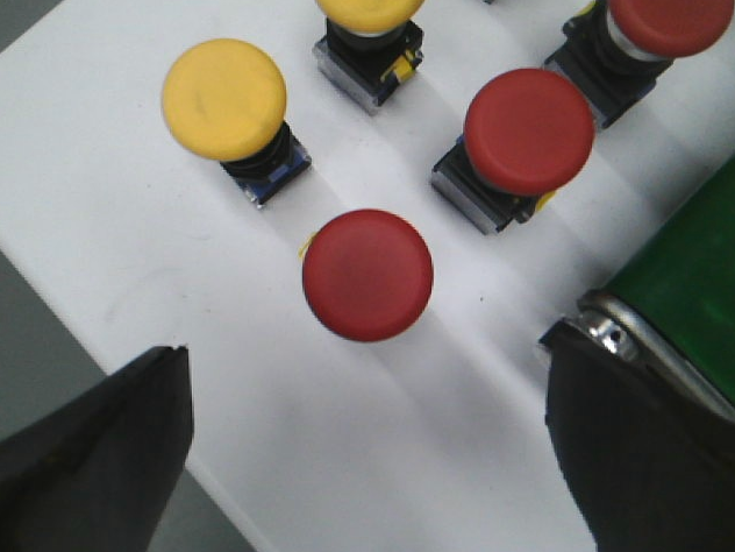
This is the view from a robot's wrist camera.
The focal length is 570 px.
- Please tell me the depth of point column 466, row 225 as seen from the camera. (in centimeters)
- 24.0 cm
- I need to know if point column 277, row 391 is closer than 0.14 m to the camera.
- no
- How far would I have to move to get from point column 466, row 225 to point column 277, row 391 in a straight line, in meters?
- 0.104 m
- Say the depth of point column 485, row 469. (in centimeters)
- 23.2 cm
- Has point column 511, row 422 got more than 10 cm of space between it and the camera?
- yes
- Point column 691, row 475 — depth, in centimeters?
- 7.5 cm
